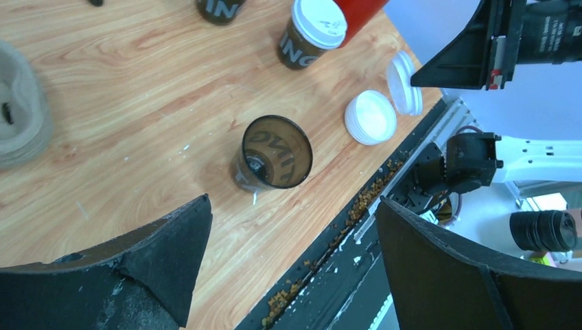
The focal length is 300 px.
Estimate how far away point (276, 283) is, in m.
0.41
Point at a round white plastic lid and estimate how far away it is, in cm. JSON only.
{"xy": [370, 115], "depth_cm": 51.3}
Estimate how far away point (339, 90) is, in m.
0.55
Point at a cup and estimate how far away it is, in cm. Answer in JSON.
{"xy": [313, 34], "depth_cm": 41.6}
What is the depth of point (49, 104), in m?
0.32
